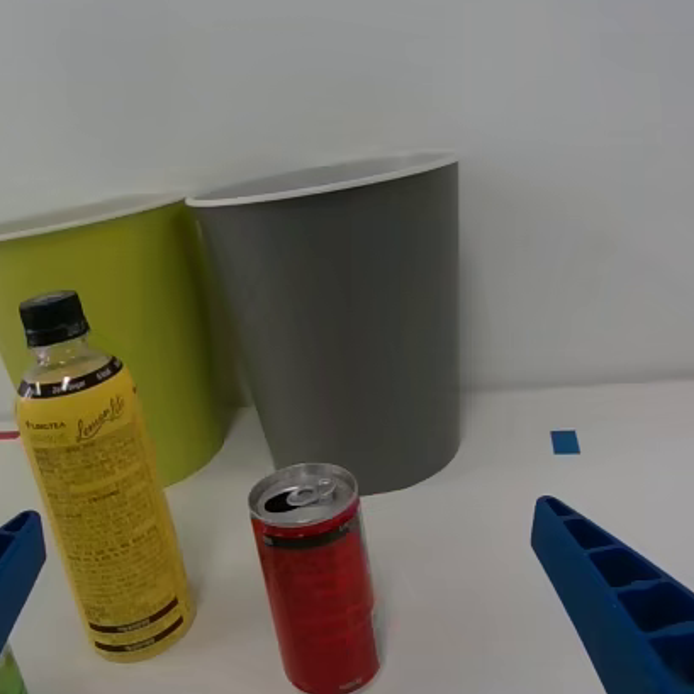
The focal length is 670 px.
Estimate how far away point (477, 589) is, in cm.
37.8
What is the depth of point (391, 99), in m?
0.561
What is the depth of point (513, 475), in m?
0.480
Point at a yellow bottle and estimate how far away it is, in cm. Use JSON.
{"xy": [83, 433], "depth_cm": 32.8}
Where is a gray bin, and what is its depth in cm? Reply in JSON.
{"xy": [347, 313], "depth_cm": 43.6}
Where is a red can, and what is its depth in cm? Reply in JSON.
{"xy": [309, 542], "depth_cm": 29.4}
